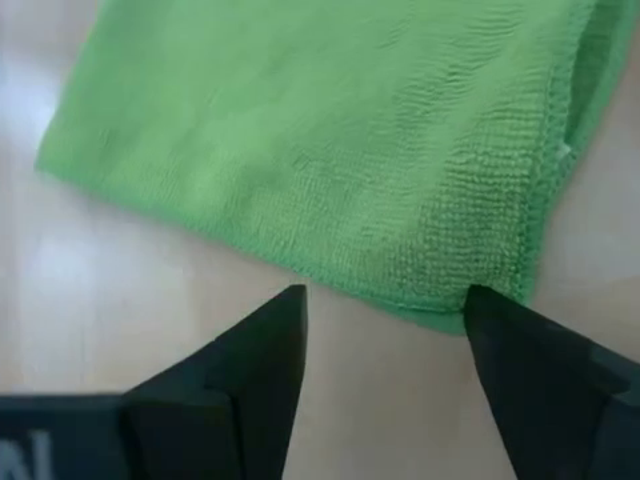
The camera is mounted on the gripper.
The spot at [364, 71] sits 0.130 m from the camera.
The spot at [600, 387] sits 0.057 m from the camera.
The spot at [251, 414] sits 0.066 m from the camera.
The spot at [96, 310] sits 0.169 m from the camera.
